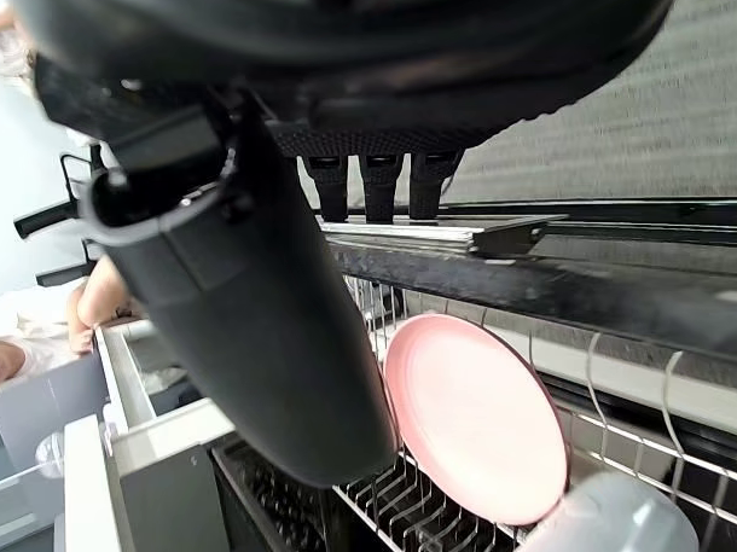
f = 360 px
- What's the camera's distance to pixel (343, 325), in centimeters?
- 6.6 cm
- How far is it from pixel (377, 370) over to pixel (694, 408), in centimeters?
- 34.1 cm
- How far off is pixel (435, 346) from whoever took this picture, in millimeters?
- 350 mm
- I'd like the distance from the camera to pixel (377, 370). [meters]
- 0.085 m
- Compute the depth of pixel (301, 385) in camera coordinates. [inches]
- 2.5 in
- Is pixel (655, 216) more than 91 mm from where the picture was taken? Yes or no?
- yes
